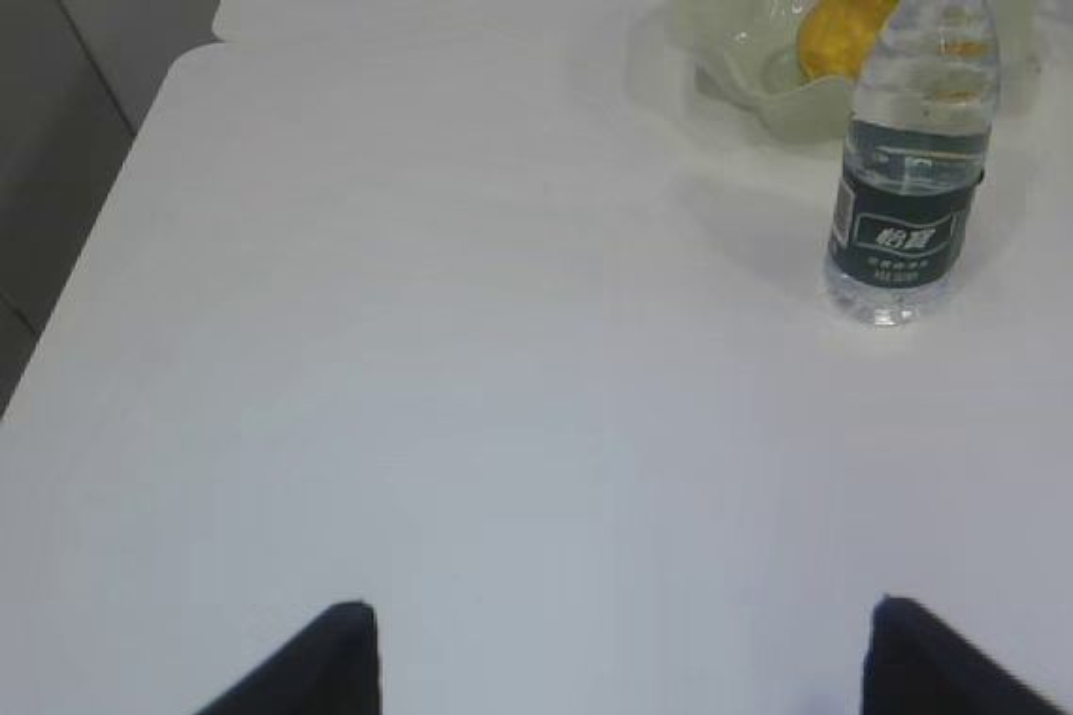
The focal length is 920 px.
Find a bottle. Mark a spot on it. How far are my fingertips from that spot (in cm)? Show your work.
Where the fingertips would meet: at (620, 666), depth ~ 12.0 cm
Bottle: at (924, 112), depth ~ 35.5 cm
Ahead = object depth - fingertip depth = 35.5 - 12.0 = 23.5 cm
Right of the fingertips ~ 12.0 cm
Down from the fingertips ~ -15.0 cm
Distance = sqrt(ahead**2 + right**2 + down**2) = sqrt(23.5**2 + 12.0**2 + (-15.0)**2) = 30.4 cm
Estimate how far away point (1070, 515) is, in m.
0.371
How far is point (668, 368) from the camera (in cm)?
43.2
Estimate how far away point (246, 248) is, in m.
0.504
